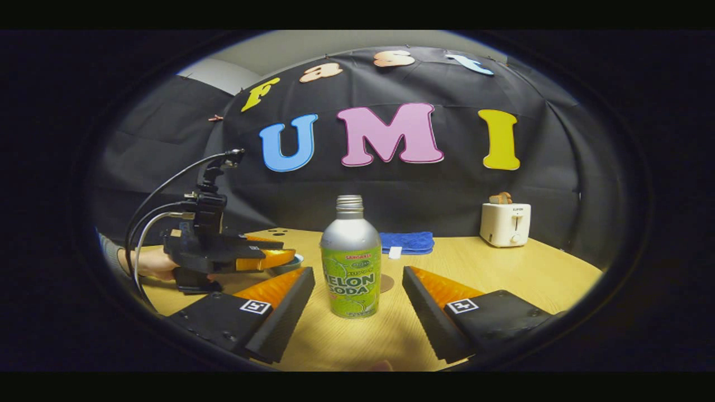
**Any idea how wide the bottle @ (351, 247) is, in cm? Leave out the unit.**
6.3

**What distance is the bottle @ (351, 247) from the camera at, in cm? Leave out the unit.**
16.7

